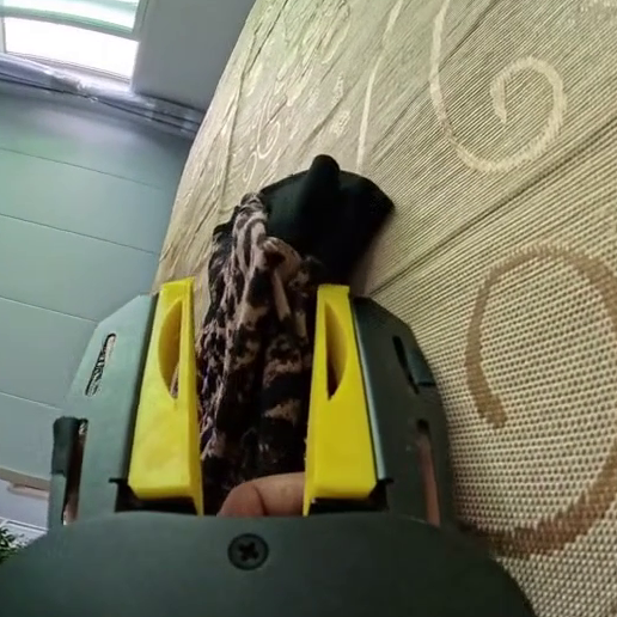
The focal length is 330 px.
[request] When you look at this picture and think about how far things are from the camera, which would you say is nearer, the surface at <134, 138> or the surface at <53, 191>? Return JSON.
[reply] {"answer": "surface at <53, 191>"}
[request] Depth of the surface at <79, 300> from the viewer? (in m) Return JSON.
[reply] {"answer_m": 1.99}
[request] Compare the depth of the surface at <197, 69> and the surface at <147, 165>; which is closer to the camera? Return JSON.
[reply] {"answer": "surface at <197, 69>"}
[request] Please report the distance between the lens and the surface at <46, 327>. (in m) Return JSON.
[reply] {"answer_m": 1.81}
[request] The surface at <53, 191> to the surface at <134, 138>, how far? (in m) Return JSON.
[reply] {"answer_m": 0.89}
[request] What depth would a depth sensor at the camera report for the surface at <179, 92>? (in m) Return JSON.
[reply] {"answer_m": 2.35}
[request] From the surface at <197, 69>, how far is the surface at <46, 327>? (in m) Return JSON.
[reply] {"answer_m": 2.27}
